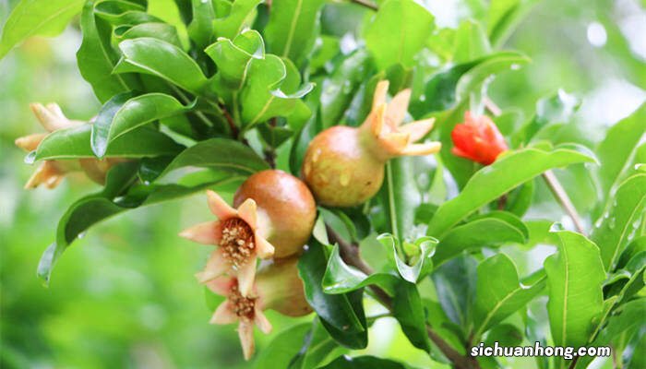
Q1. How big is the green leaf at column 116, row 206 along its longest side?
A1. 8.0 cm

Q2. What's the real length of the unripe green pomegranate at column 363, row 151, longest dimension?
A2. 5.2 cm

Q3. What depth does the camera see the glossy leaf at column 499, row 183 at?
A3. 43.5 cm

